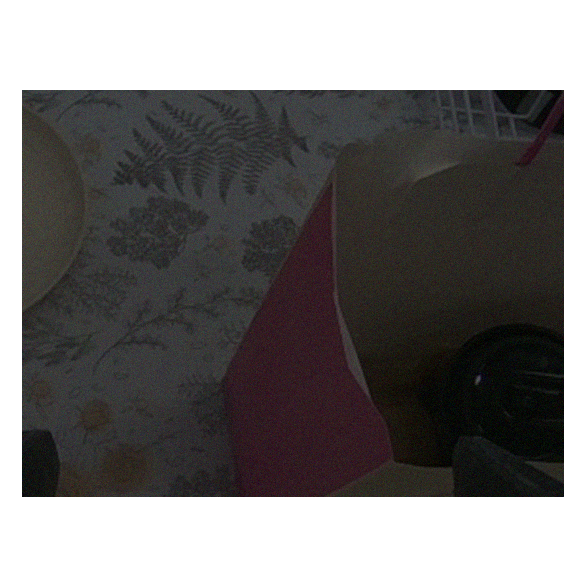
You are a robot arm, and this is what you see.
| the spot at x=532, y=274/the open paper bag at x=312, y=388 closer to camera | the open paper bag at x=312, y=388 |
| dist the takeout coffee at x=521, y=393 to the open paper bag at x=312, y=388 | 15.4 centimetres |
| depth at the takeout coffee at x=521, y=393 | 39.0 centimetres |
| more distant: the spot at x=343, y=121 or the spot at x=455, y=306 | the spot at x=343, y=121 |
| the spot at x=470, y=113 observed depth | 61.5 centimetres |
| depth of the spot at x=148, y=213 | 53.8 centimetres |
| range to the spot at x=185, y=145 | 57.4 centimetres |
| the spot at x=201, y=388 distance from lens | 48.5 centimetres |
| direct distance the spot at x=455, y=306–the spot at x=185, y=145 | 27.5 centimetres |
